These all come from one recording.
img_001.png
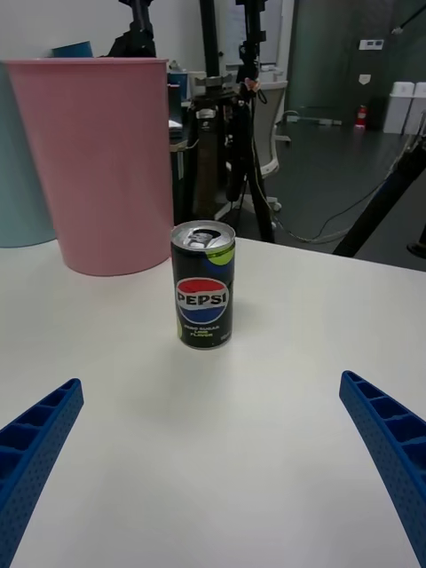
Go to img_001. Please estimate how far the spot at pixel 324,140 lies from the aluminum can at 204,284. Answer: It's about 5.63 m.
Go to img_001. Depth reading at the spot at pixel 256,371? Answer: About 0.29 m from the camera.
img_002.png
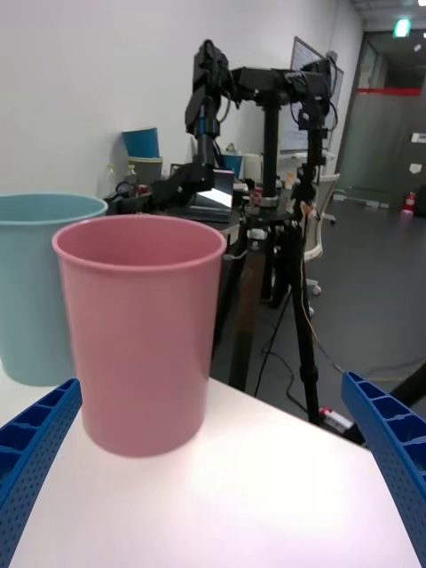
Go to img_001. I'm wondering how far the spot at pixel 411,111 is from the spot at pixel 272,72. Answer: roughly 2.88 m
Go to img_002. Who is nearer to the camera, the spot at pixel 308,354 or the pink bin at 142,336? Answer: Looks like the pink bin at 142,336.
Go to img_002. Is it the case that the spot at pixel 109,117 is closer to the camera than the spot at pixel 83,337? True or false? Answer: false
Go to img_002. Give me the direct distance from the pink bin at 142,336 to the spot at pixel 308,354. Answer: Roughly 0.76 m in a straight line.
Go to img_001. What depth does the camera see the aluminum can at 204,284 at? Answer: The camera is 0.28 m from the aluminum can at 204,284.
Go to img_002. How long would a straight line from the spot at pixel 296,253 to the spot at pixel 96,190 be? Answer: They're about 1.40 m apart.
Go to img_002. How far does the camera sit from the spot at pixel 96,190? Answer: Close to 1.88 m.
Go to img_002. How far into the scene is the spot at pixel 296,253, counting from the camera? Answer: 0.84 m, roughly.
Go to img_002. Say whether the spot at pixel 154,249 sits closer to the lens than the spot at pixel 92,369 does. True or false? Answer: false
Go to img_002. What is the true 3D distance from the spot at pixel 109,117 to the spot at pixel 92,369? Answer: 1.84 m or so.
